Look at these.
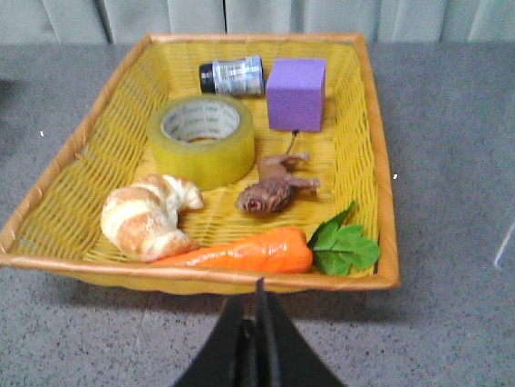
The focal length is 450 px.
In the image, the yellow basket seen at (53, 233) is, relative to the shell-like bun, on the left.
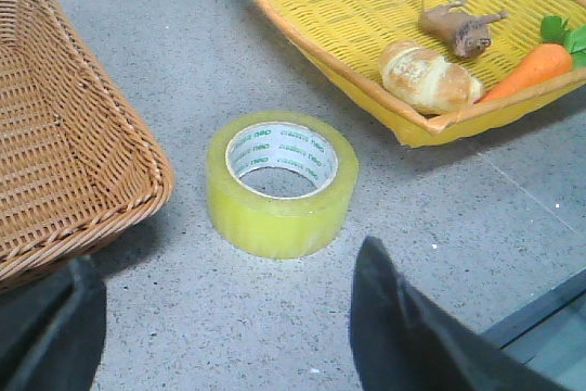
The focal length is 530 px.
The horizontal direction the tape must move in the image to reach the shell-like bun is right.
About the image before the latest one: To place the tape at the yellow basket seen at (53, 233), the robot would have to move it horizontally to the left in the image.
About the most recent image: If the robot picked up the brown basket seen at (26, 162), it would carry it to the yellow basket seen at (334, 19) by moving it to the right in the frame.
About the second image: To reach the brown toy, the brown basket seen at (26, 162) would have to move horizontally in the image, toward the right.
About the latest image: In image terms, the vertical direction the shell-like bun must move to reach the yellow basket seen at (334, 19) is up.
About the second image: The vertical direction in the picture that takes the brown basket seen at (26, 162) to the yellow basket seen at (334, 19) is up.
